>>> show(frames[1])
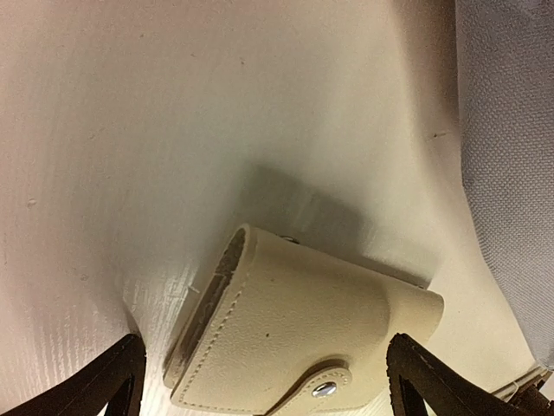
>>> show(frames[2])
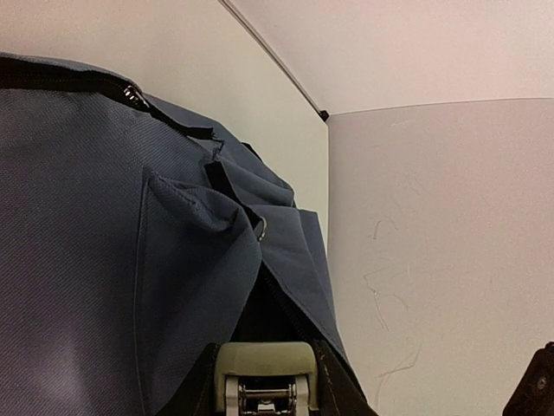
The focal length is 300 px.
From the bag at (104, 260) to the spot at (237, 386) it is 15.4 centimetres.
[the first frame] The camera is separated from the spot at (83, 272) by 7.9 centimetres.
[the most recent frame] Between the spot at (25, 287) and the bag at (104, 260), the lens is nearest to the spot at (25, 287).
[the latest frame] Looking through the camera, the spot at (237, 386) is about 7.2 centimetres away.
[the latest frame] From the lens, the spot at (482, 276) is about 51.3 centimetres away.
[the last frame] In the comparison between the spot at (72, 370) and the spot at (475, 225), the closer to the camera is the spot at (72, 370).
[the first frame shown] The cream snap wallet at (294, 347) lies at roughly 8.9 centimetres from the camera.
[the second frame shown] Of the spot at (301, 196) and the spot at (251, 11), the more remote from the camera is the spot at (301, 196).
